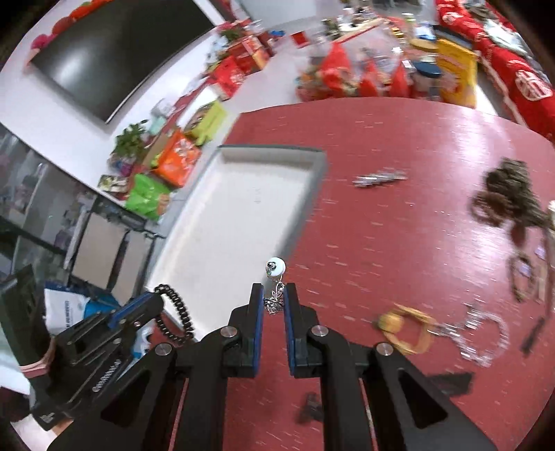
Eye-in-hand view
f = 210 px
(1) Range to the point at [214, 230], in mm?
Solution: Looks like 327 mm.
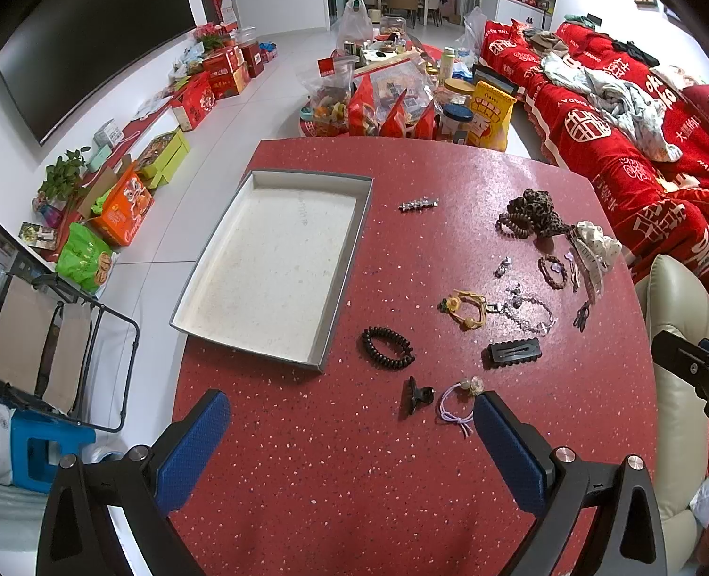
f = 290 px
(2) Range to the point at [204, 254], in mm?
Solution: Looks like 377 mm.
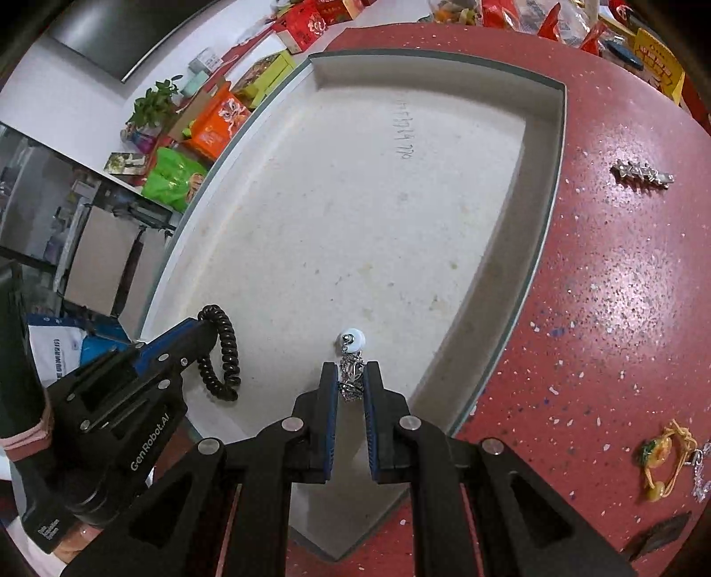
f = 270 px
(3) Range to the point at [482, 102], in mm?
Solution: Looks like 129 mm.
